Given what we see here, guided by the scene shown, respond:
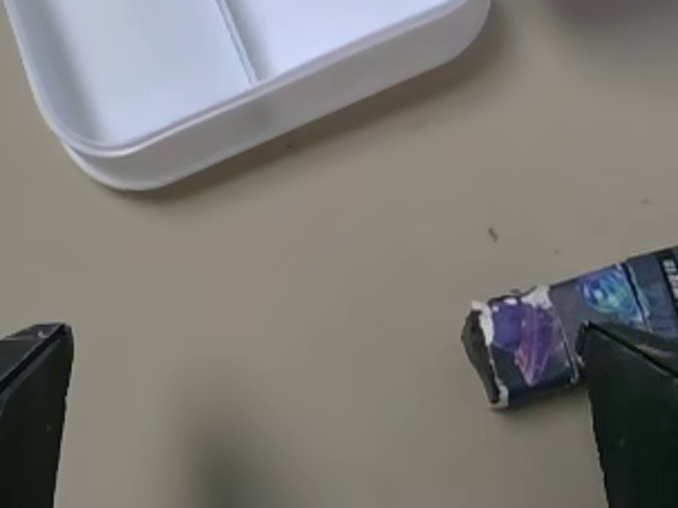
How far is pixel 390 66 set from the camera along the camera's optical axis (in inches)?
6.61

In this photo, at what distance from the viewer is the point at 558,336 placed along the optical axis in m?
0.14

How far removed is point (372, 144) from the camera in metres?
0.17

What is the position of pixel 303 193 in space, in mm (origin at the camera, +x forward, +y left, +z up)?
(169, 7, 11)

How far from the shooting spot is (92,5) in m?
0.18

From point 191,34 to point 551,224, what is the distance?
0.08m

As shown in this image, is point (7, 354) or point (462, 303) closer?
point (7, 354)

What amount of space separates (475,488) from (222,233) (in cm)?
6.5

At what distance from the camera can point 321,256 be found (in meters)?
0.17

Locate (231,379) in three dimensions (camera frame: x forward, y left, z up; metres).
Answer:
(0.160, 0.020, -0.023)

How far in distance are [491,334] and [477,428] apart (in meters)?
0.02

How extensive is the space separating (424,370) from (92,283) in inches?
2.54

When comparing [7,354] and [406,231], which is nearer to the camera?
[7,354]

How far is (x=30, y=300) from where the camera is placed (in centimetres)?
16.5

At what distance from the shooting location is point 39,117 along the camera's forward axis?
0.18m

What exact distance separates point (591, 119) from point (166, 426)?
0.10 metres

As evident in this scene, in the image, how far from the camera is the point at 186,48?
6.88 inches

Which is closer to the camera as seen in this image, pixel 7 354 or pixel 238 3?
pixel 7 354

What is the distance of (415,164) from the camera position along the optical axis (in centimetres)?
16.9

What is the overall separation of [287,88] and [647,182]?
0.221 ft

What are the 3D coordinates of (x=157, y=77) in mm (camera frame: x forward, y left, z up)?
(174, 36, 35)
